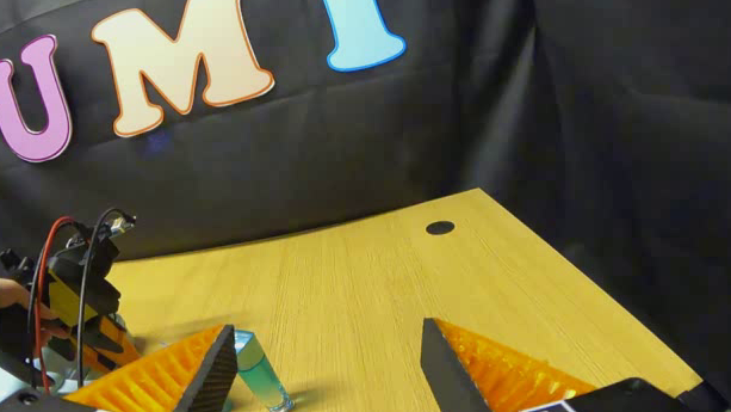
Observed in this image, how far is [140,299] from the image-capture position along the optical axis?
2.212 feet

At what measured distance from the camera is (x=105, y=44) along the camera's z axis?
64.3cm

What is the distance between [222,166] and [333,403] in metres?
0.594

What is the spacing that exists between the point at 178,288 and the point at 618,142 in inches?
38.13

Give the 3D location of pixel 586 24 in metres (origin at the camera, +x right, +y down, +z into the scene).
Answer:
(0.480, -0.408, 0.623)

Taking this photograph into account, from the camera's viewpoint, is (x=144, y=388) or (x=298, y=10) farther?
(x=298, y=10)

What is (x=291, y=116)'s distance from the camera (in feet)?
2.488

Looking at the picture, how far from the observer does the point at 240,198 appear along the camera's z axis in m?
0.808

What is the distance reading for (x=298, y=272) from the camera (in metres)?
0.679

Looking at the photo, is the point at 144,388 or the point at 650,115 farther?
the point at 650,115

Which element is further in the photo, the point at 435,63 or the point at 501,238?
the point at 435,63

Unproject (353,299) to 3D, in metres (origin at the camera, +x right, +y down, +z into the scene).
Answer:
(-0.016, 0.162, 0.572)

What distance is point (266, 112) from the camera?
75.0cm

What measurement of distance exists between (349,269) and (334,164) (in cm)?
27.2

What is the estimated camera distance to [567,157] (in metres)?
0.816

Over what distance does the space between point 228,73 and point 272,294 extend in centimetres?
50.9

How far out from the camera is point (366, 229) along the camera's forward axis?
0.782 m

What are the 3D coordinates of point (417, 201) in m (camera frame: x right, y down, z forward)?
(0.120, -0.011, 0.866)

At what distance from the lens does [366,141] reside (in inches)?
31.28

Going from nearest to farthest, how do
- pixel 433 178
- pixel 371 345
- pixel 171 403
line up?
1. pixel 171 403
2. pixel 371 345
3. pixel 433 178

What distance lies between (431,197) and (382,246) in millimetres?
224

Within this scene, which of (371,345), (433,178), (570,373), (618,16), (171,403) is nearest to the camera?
(171,403)

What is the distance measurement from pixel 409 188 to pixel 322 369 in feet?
1.686
